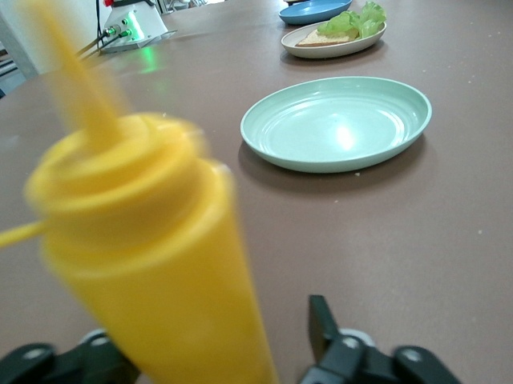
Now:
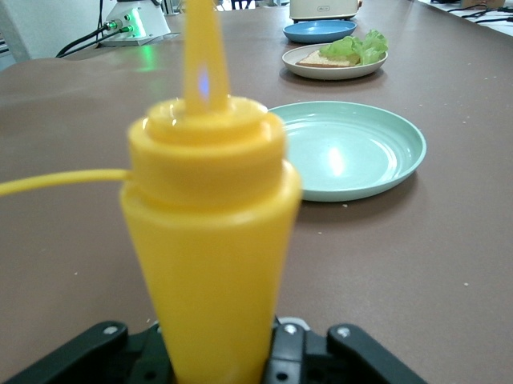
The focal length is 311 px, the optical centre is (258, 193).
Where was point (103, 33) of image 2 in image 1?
[103, 40]
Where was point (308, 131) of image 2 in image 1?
[314, 109]
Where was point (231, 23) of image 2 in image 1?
[226, 14]
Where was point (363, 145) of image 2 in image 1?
[370, 115]
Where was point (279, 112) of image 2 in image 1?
[283, 94]
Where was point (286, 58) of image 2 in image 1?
[285, 42]
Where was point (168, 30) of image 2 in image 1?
[165, 29]
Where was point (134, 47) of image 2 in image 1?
[134, 50]
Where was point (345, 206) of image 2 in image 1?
[357, 174]
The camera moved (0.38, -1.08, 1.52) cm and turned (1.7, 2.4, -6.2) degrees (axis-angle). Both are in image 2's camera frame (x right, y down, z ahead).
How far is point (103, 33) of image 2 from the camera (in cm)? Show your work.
In image 1: (103, 40)
Lens distortion: small
Without the rotation = (103, 40) rotated by (-1.7, -2.4, 6.2) degrees = (106, 32)
Shift in x = 106 - 103 = 3 px, too small to triangulate
Depth ≈ 96.8 cm
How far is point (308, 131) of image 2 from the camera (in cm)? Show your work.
In image 1: (314, 109)
Lens distortion: small
Without the rotation = (314, 109) rotated by (-1.7, -2.4, 6.2) degrees = (308, 125)
Shift in y = 125 - 131 = -6 px, too small to triangulate
Depth ≈ 38.2 cm
